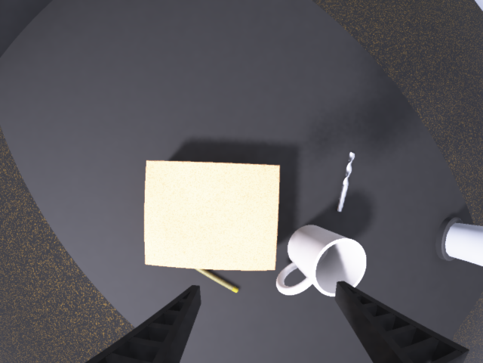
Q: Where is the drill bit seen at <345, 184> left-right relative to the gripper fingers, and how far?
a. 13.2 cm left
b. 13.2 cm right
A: b.
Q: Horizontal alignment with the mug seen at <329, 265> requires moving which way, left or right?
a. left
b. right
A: b.
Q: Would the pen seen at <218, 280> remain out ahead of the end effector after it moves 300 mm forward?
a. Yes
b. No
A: b.
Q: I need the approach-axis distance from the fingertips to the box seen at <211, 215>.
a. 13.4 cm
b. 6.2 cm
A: a.
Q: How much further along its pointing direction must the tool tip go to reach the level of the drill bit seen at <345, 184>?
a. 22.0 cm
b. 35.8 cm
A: a.
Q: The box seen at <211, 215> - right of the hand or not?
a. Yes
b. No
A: b.
